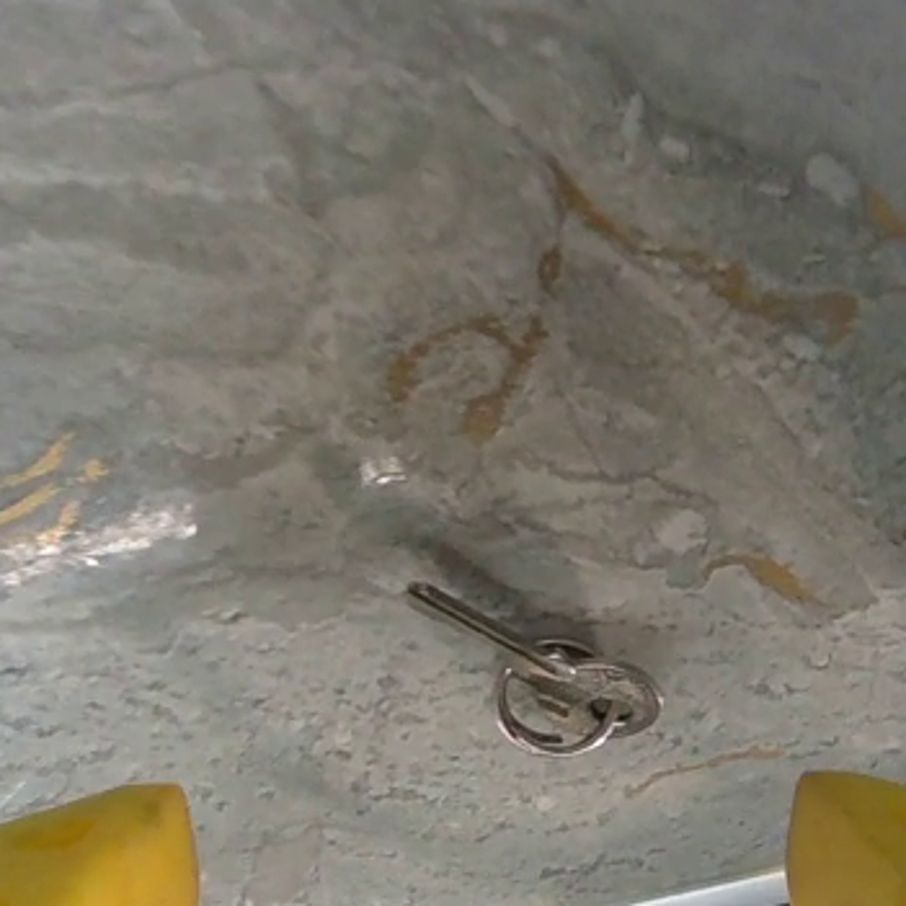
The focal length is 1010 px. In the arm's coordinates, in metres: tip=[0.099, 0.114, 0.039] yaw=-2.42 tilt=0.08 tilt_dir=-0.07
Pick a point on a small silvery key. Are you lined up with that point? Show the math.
Small silvery key: pixel (533, 669)
Where the gripper would land: (504, 659)
Gap right in the image ≈ 0.004 m
Gap up in the image ≈ -0.002 m
Image right, in the arm's axes = (cos(yaw), sin(yaw)) = (cos(-2.42), sin(-2.42)) = (-0.751, -0.661)
Image up, in the arm's axes = (-sin(yaw), cos(yaw)) = (0.661, -0.751)
Move = gap right × image right + gap up × image up = 0.004 × (-0.751, -0.661) + (-0.002) × (0.661, -0.751) = (-0.004, -0.001) m
New position = tip + move = (0.099, 0.114) + (-0.004, -0.001) = (0.095, 0.113) m
Length of the move = √((-0.004)² + (-0.001)²) = 0.004 m
Lined up (within 0.02 m)? 0.004 < 0.02, so yes
